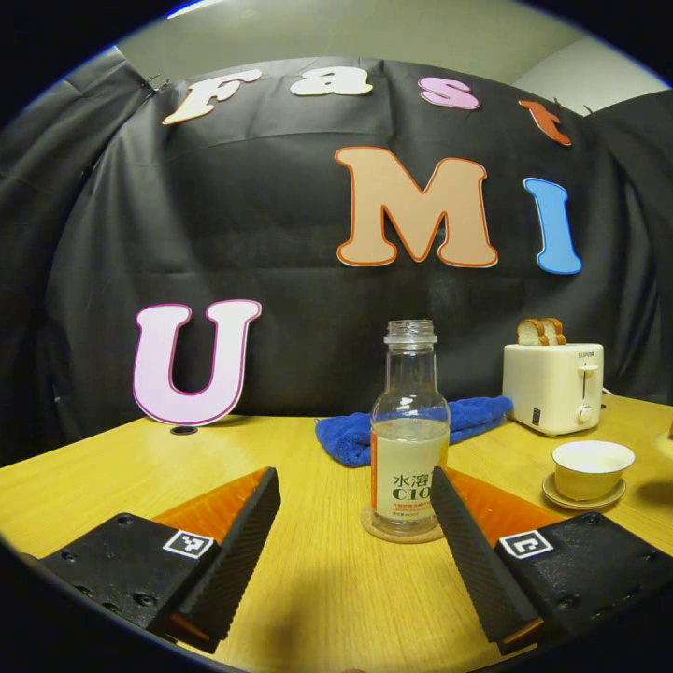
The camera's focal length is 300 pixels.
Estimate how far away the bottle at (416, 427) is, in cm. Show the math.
Actual size ≈ 5.2 cm
Opposite edges: (371, 427), (449, 427)
Apparent size = 449 - 371 = 78 px
Depth = focal length · actual size / apparent size = 300 · 5.2 / 78 = 20.0 cm
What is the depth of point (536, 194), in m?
0.581
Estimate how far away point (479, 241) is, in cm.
57.2
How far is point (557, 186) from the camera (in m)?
0.580
